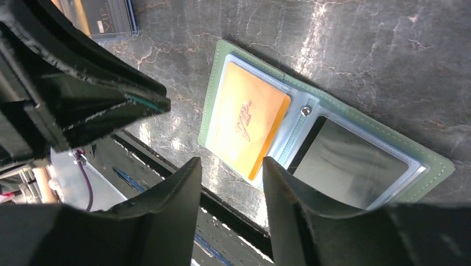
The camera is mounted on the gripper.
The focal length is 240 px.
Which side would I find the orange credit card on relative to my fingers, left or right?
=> right
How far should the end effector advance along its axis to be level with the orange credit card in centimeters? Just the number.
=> 4.5
